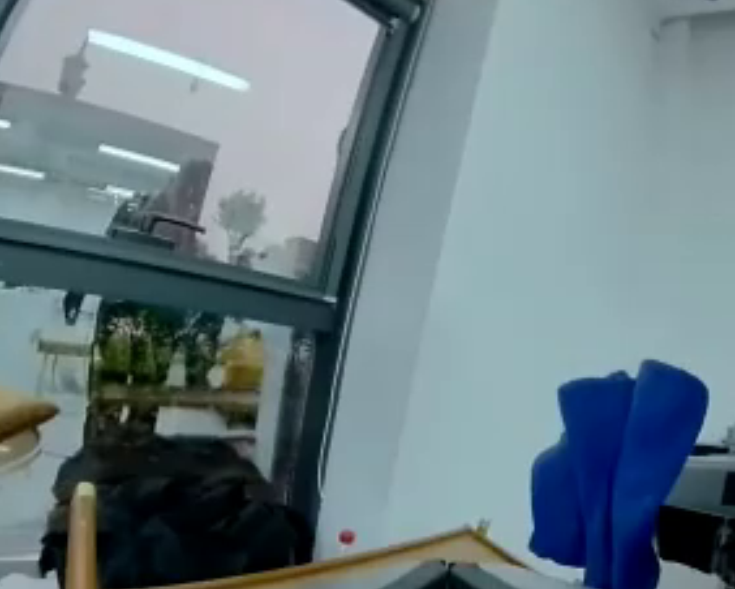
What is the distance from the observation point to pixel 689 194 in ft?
3.830

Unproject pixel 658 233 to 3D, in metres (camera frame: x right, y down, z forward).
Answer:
(1.045, -0.270, 1.225)

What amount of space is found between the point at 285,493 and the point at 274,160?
0.832 m

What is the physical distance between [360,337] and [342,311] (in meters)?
0.083

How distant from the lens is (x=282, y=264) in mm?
898

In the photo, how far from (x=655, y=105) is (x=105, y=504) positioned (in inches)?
84.07

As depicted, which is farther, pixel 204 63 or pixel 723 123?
pixel 723 123

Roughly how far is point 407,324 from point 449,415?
0.209m

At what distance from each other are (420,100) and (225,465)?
3.541 feet

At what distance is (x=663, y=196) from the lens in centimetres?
123.9

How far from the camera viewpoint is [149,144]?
28.72 inches

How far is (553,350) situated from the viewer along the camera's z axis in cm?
96.8

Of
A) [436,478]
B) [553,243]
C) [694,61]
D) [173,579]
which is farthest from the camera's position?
[694,61]

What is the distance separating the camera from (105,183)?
0.692m

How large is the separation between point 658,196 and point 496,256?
97.4 centimetres

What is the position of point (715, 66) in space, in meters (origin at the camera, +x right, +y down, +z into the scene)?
(1.326, -1.015, 1.162)

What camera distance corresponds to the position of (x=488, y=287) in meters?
0.802

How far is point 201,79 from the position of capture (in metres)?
0.769

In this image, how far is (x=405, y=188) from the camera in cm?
85.6

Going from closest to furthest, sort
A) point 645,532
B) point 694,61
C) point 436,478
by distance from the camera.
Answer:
1. point 645,532
2. point 436,478
3. point 694,61

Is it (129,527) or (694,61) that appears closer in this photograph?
(129,527)

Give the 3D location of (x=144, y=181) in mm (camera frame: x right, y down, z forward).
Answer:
(-423, -224, 730)

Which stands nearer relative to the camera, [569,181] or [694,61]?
[569,181]
